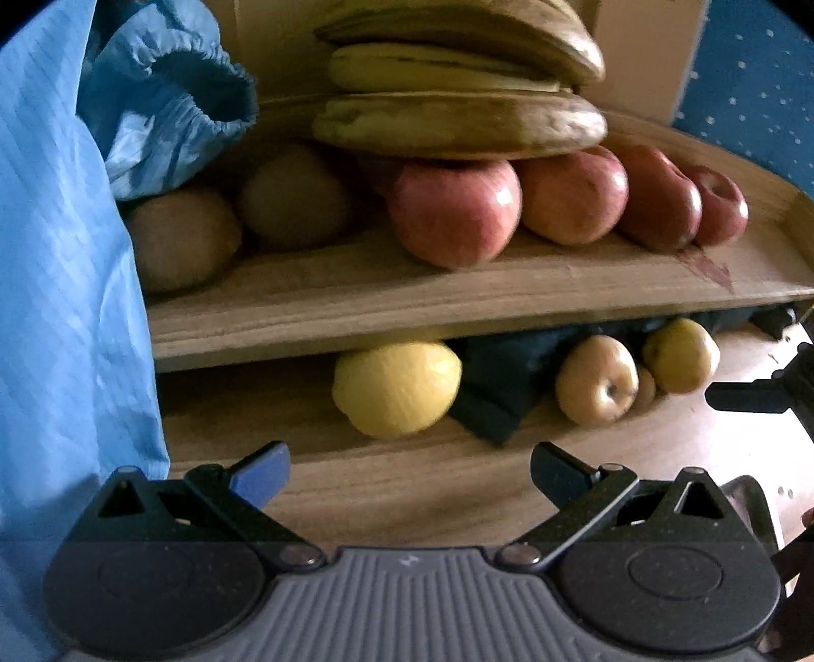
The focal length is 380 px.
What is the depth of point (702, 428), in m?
0.207
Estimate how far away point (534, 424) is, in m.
0.207
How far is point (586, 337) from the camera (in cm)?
19.3
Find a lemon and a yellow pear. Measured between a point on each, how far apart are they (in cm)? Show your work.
Lemon: at (391, 389), depth ≈ 16.7 cm
Yellow pear: at (682, 355), depth ≈ 19.1 cm
Difference in the image plane ≈ 17.8 cm
Depth difference = 19.1 - 16.7 = 2.4 cm
Total distance = √(difference in the image plane² + depth difference²) = √(17.8² + 2.4²) = 18.0 cm
